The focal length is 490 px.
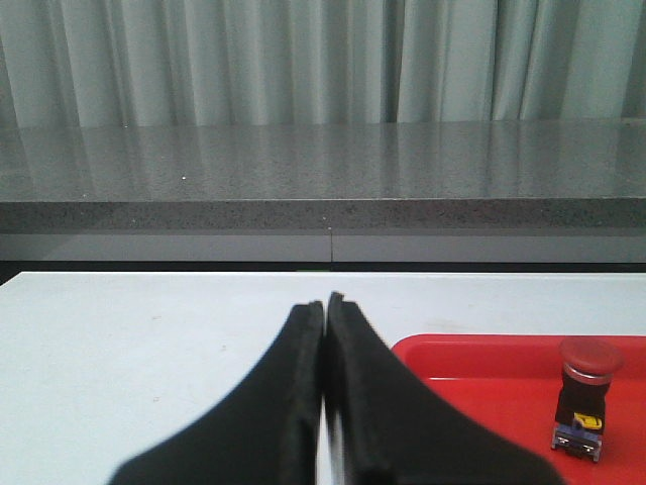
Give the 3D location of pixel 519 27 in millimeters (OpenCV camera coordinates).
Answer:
(427, -420, 1091)

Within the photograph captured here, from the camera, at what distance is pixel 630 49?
43.28 inches

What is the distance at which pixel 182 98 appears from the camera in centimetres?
124.4

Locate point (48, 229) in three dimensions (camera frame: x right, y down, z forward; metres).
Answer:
(-0.362, 0.013, 0.658)

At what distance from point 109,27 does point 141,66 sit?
122 mm

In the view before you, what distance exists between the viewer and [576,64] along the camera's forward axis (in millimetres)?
1158

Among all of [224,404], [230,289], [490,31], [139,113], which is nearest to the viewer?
[224,404]

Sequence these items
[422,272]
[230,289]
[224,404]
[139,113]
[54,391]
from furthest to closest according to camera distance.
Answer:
1. [139,113]
2. [422,272]
3. [230,289]
4. [54,391]
5. [224,404]

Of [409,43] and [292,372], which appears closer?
[292,372]

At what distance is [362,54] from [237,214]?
0.682 metres

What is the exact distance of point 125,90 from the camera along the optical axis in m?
1.224

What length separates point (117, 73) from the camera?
1.219m

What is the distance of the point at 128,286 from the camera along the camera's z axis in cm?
62.1

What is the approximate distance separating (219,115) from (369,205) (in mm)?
743

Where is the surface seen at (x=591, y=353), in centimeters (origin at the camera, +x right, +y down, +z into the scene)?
(17.7, 8.8, 33.0)

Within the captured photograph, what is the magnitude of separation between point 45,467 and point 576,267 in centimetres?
58.9

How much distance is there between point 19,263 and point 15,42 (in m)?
0.739

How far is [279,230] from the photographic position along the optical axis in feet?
2.090

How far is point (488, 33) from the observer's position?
1.100 meters

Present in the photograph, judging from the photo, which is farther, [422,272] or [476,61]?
[476,61]

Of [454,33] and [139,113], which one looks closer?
[454,33]

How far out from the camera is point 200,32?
3.799 ft

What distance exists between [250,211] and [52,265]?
292 millimetres
